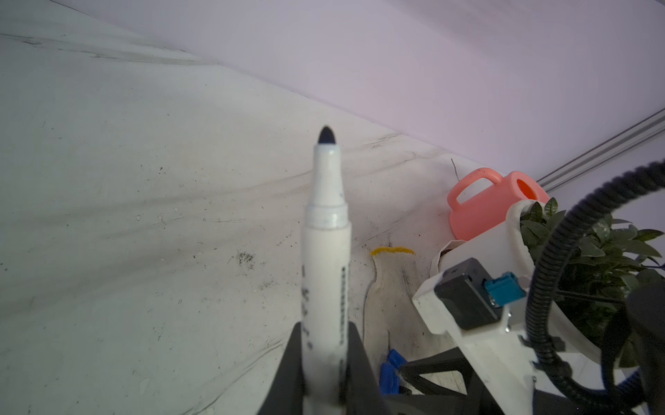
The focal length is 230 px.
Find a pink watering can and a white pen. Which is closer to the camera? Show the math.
Pink watering can: at (476, 215), depth ≈ 39.1 cm
White pen: at (326, 229), depth ≈ 5.7 cm
Comparison: 5.7 < 39.1
Closer to the camera: white pen
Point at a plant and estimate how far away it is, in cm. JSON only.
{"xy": [601, 274], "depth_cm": 20.8}
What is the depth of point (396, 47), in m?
0.380
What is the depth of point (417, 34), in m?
0.364
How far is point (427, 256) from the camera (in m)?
0.374
